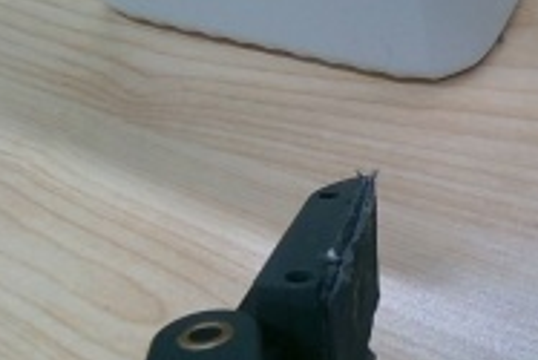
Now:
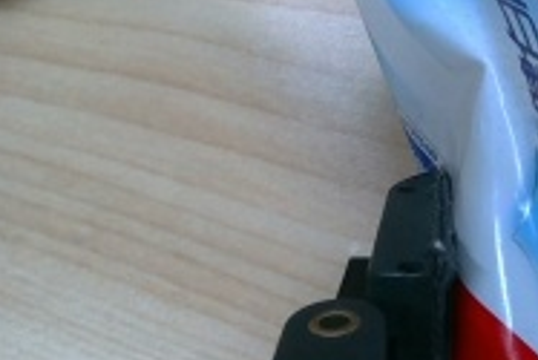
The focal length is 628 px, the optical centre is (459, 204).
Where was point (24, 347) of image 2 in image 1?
[510, 300]
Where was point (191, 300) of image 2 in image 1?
out of view
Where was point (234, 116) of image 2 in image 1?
out of view
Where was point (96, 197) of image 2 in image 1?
out of view
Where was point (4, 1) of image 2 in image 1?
[450, 81]
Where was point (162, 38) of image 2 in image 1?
out of view
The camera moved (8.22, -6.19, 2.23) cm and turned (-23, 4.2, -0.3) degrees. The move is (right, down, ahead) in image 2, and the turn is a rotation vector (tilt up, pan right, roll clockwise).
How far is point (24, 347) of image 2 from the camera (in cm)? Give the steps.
Same point in image 1: (510, 300)
Lens distortion: small
Corrected for the turn = (510, 300) rotated by (23, -4.2, 0.3) degrees = (464, 44)
Parallax in x = 464 - 24 = 440 px
Pixels from centre = 464 - 459 = 5 px
Depth = (focal length * move right - pixels from centre * move ahead) / parallax = (628 * 8.22 - 5 * 2.23) / 440 = (5162.16 - 11.15) / 440 = 5151.01 / 440 = 11.7 cm
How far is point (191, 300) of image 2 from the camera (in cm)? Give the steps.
Same point in image 1: out of view, so can't triangulate
Estimated depth ~ 11.8 cm
